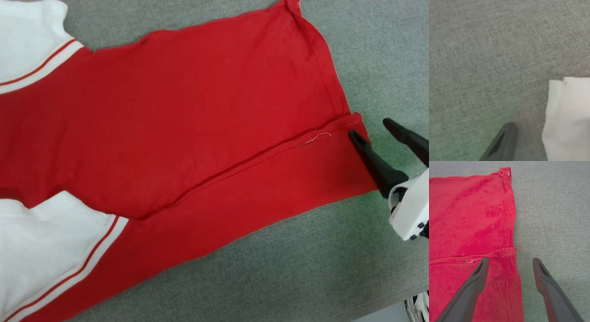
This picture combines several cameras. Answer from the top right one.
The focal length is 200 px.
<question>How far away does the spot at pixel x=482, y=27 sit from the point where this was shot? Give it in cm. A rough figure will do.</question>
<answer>It's about 13cm away.</answer>
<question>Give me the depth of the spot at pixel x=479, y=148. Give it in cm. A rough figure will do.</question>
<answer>About 11cm from the camera.</answer>
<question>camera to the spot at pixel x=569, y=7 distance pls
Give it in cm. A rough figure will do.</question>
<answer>It's 12cm away.</answer>
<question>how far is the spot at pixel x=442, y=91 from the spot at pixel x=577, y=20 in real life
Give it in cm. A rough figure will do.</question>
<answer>Looks like 9cm.</answer>
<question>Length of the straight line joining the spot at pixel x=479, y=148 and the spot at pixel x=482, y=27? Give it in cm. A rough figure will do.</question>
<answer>About 7cm, straight-line.</answer>
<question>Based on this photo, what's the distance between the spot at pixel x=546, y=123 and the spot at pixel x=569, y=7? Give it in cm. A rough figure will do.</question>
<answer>Somewhere around 7cm.</answer>
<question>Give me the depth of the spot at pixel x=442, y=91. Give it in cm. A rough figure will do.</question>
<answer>I'd say 12cm.</answer>
